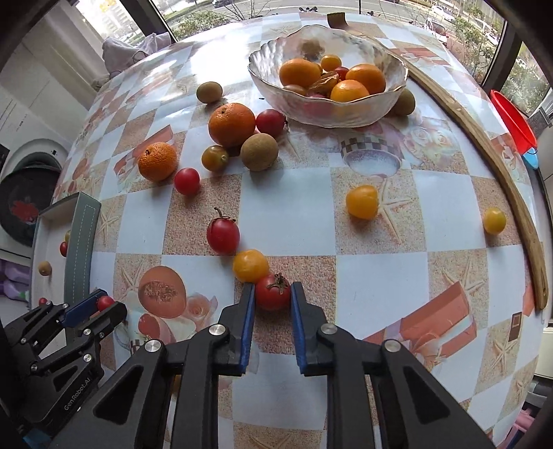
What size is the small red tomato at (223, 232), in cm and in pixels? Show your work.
Actual size ≈ 2.4 cm
Edge pixels: (217, 253), (229, 217)
Size in pixels = √((229 − 217)² + (253 − 217)²) = 38 px
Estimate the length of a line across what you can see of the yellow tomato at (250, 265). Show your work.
Actual size ≈ 2.1 cm
Edge pixels: (234, 274), (265, 258)
Size in pixels = √((265 − 234)² + (274 − 258)²) = 35 px
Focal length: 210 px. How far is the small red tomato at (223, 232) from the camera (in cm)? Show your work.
Depth = focal length × actual size / size in pixels = 210 × 2.4 / 38 = 13.3 cm
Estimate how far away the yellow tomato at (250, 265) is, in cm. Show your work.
Depth = focal length × actual size / size in pixels = 210 × 2.1 / 35 = 12.6 cm
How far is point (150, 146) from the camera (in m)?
0.153
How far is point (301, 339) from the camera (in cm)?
7.7
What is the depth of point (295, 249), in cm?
13.5
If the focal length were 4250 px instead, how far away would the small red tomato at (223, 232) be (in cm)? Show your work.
Depth = focal length × actual size / size in pixels = 4250 × 2.4 / 38 = 268.4 cm
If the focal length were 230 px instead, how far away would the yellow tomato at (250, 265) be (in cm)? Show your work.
Depth = focal length × actual size / size in pixels = 230 × 2.1 / 35 = 13.8 cm
